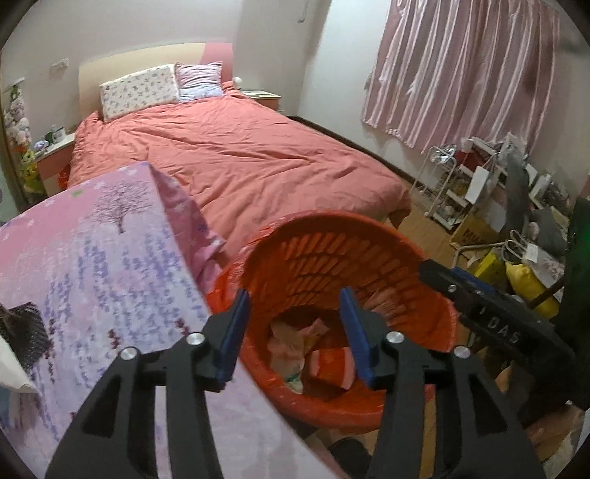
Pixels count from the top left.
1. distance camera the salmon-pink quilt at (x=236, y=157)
around 93.5 cm
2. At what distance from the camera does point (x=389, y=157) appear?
around 220.3 cm
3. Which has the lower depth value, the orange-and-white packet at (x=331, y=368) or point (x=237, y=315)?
point (x=237, y=315)
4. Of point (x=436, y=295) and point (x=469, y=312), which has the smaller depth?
point (x=469, y=312)
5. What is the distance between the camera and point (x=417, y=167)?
around 200.2 cm
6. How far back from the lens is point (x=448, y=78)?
around 131.9 cm
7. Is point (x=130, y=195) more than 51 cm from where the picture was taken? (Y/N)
N
